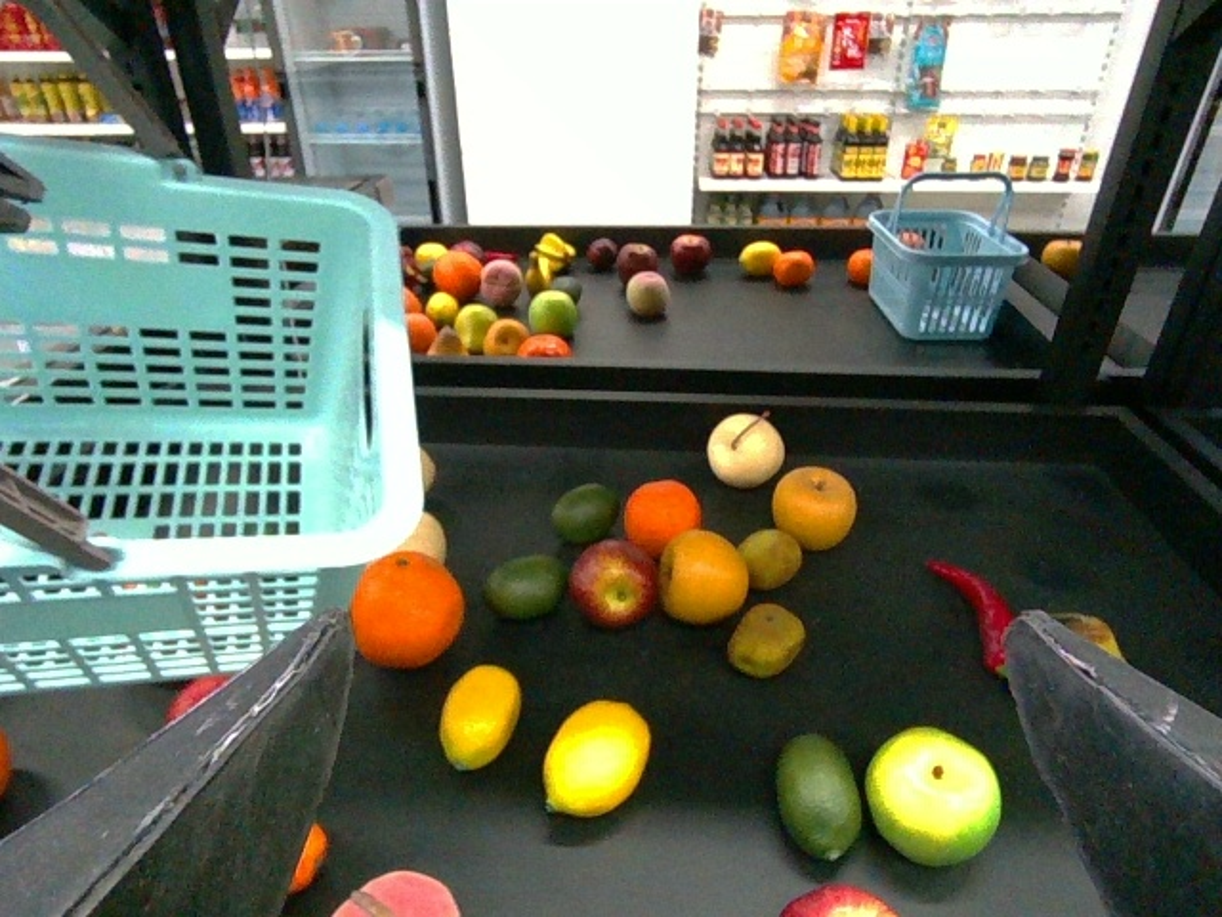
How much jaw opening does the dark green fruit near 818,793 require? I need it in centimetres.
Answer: 5 cm.
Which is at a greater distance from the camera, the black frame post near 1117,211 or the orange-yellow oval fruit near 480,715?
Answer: The black frame post.
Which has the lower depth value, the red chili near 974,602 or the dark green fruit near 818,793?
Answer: The dark green fruit.
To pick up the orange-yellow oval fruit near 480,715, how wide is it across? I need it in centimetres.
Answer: 6 cm.
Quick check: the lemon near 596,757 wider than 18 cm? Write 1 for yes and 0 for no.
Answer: 0
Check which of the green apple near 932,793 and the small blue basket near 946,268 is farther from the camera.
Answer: The small blue basket.
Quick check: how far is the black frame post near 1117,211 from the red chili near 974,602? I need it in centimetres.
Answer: 51 cm.
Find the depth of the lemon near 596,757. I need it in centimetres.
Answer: 53 cm.
